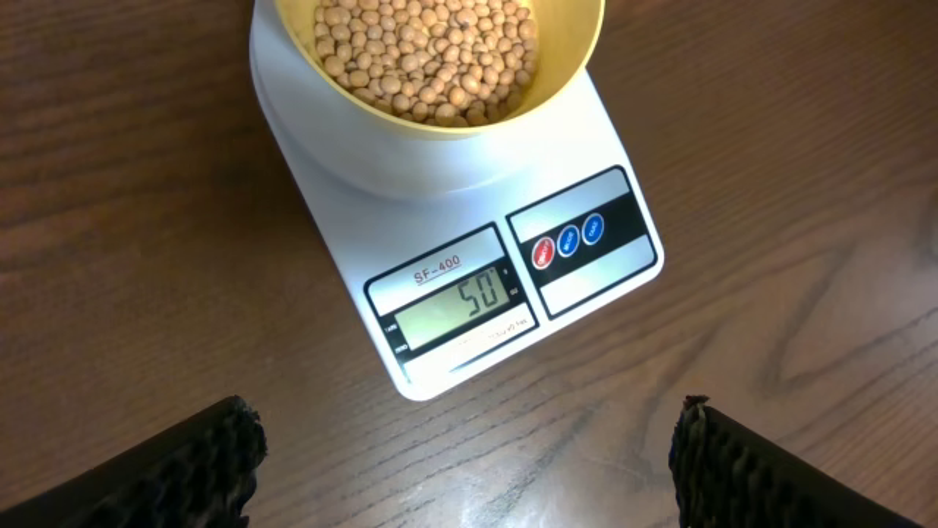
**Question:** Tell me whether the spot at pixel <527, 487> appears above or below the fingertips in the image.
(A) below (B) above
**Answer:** A

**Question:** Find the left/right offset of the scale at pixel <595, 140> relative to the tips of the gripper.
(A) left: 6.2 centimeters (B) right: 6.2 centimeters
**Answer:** B

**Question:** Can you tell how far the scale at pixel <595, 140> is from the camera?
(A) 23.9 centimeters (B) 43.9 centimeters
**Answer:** A

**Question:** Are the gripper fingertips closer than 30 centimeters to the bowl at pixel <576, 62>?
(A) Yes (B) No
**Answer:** A

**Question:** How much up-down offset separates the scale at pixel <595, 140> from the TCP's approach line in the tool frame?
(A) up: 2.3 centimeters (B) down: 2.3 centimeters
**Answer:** A

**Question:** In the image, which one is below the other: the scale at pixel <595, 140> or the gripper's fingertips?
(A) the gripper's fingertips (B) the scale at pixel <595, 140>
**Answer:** A

